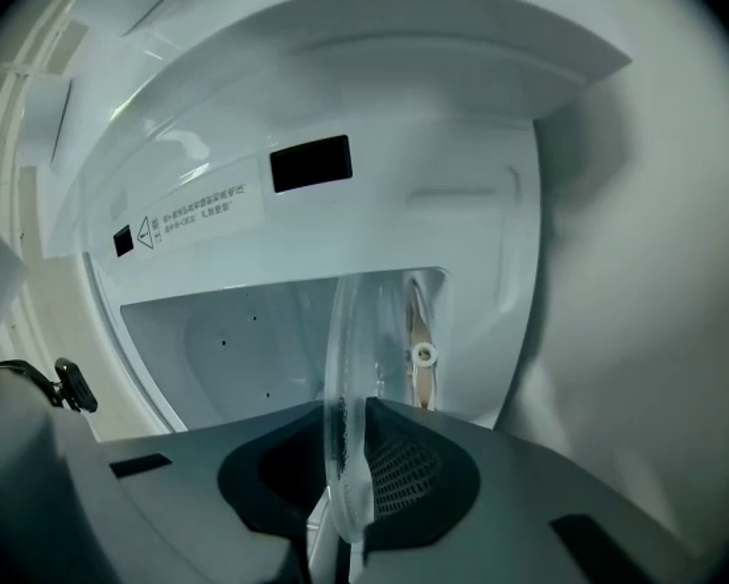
Operator: what is distance of pixel (276, 415) to the camera
Round it. Say it as you would aloud.
Robot: eight centimetres
Operator: What's the spatial distance between pixel (241, 428) and pixel (437, 431)? Round it. Say it as you would aloud.
Robot: eight centimetres
Operator: Depth estimate for pixel (177, 271), please. Round it. Say it as you would aloud.
Robot: six centimetres
Operator: the camera and pixel (241, 440) more than 3 centimetres apart? (yes/no)
Robot: yes
